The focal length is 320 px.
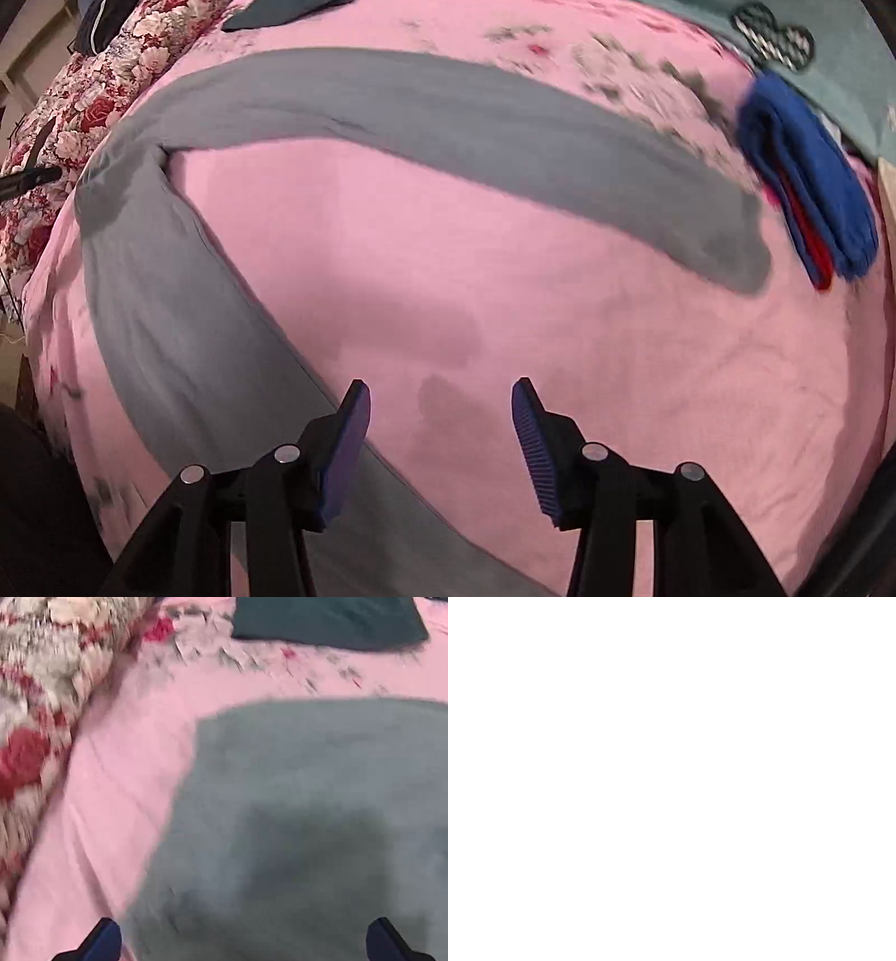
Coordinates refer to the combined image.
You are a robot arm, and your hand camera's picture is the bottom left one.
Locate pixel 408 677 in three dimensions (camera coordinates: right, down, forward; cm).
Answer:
(21.4, -13.0, 32.4)

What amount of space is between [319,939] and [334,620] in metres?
0.379

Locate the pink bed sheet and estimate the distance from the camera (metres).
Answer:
(117, 791), 0.283 metres

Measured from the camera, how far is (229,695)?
33.4 cm

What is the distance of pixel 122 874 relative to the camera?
23.4cm

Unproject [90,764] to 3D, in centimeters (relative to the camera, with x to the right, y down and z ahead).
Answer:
(-13.5, -1.8, 30.9)

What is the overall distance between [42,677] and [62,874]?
0.194m

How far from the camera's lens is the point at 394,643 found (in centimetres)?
34.3

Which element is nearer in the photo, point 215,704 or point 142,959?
point 142,959

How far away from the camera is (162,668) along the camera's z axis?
38.3 cm

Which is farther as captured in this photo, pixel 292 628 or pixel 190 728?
pixel 292 628

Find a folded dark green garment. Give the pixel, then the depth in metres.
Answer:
[325,612], 0.382 metres

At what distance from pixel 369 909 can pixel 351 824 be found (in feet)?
0.208

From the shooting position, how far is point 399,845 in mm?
199

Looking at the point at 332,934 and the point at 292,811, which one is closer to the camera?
the point at 332,934

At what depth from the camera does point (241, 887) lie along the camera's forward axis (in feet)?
0.647

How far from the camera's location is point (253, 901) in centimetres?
19.2

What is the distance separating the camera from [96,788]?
29.0 centimetres

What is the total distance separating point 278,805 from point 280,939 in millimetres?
98
